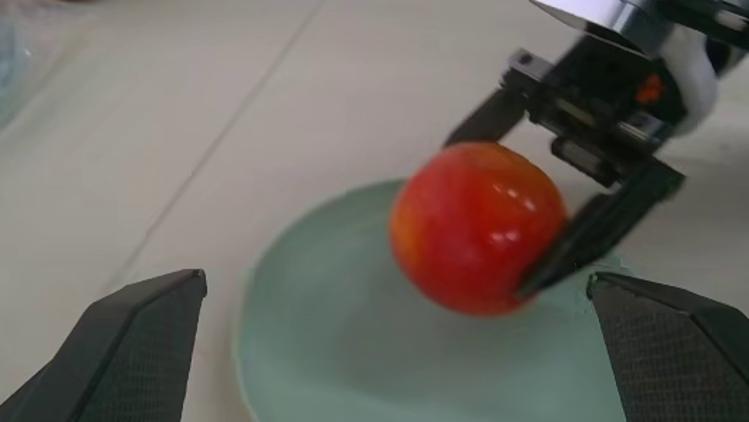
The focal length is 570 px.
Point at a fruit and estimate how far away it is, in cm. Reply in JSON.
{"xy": [480, 212], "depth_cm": 21.1}
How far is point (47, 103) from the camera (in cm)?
41.4
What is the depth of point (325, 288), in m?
0.278
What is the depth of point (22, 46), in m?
0.418
